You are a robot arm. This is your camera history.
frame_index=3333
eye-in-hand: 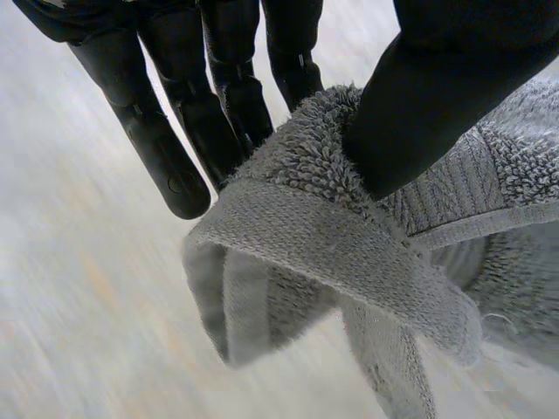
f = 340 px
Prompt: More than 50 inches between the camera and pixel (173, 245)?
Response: no

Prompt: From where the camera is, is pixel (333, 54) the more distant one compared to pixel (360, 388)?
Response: yes

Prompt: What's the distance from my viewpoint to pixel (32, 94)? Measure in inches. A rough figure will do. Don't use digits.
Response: twenty-six inches

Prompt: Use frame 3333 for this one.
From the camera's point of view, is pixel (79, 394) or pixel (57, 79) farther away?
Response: pixel (57, 79)

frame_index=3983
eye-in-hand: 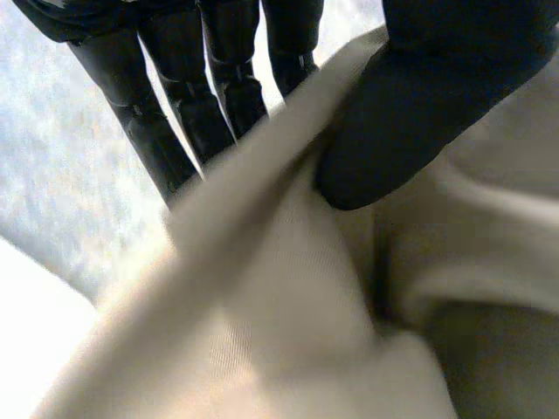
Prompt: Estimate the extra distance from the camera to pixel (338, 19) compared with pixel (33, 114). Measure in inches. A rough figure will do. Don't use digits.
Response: four inches

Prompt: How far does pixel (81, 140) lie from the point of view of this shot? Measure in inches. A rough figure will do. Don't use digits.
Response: seventeen inches

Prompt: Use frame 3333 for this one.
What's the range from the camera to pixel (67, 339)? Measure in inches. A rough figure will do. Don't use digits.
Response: twenty inches

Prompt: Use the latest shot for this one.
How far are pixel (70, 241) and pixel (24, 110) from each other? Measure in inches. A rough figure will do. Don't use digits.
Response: seven inches

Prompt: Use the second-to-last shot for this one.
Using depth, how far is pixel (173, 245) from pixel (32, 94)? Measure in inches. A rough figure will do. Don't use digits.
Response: seventeen inches

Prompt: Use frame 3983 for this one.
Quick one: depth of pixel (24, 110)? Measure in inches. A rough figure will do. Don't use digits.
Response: seventeen inches

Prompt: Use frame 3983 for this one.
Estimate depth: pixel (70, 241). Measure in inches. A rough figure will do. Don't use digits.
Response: eighteen inches

